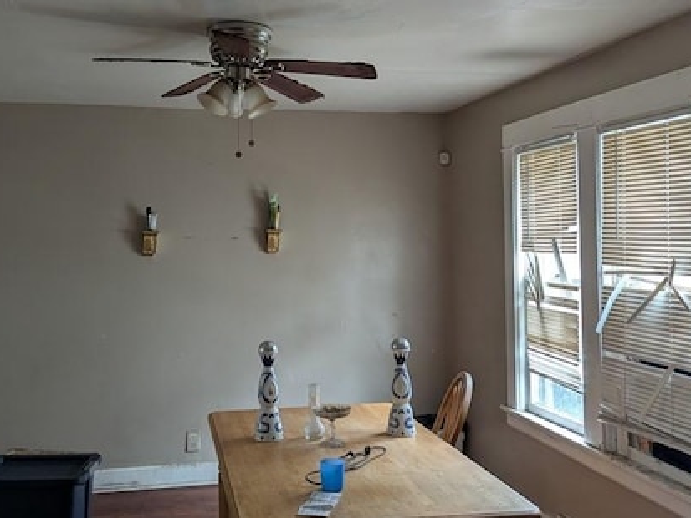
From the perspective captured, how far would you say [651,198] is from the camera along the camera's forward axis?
9.28 feet

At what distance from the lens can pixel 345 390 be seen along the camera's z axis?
183 inches

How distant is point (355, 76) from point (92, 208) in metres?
2.24

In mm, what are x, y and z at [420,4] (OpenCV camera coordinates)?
(255, -871, 2489)

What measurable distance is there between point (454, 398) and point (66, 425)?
2381mm

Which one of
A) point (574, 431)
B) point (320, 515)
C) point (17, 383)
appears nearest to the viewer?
point (320, 515)

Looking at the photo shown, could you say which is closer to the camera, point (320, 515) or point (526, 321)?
point (320, 515)

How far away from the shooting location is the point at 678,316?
274 centimetres

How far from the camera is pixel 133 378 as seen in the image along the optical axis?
14.3 ft

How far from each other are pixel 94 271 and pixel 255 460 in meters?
2.15

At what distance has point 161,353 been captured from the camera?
4.39 metres

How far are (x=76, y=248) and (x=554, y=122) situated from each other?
2.74 meters

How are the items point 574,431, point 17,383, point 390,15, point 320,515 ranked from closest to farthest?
point 320,515 → point 390,15 → point 574,431 → point 17,383

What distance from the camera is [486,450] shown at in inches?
169

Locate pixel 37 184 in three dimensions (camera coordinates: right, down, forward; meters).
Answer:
(-1.81, -0.44, 4.18)

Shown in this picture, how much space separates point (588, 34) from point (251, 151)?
2218mm

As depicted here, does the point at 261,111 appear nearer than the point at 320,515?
No

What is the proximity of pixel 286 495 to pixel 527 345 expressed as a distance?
1.97m

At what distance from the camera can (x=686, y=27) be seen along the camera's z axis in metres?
2.64

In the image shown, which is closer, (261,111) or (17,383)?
(261,111)

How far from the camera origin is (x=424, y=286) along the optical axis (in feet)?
15.6

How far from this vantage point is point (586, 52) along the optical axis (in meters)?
3.16

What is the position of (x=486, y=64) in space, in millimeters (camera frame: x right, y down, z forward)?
(646, -902, 3403)
